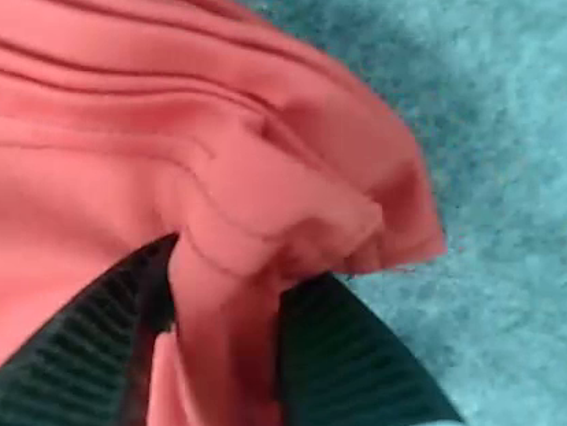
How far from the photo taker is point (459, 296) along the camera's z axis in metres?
0.117

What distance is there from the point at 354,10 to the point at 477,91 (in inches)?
0.95

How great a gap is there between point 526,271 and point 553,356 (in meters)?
0.018

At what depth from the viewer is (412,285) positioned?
0.392 ft

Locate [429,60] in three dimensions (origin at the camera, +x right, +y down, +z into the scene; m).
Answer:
(0.024, -0.025, 0.102)

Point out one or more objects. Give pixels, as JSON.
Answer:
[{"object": "red shirt", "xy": [71, 155]}]

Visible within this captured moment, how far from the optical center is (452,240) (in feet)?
0.372

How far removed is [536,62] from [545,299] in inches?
1.65

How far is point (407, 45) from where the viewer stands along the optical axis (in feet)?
0.336

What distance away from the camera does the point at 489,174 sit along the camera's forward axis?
0.107 metres

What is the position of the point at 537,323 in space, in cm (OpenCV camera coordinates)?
(4.5, 2.0, 11.6)

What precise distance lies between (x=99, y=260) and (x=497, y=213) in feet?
0.282

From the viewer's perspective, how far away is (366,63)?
0.105 meters

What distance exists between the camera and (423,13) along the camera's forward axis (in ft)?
0.328

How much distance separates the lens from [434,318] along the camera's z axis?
0.120 metres
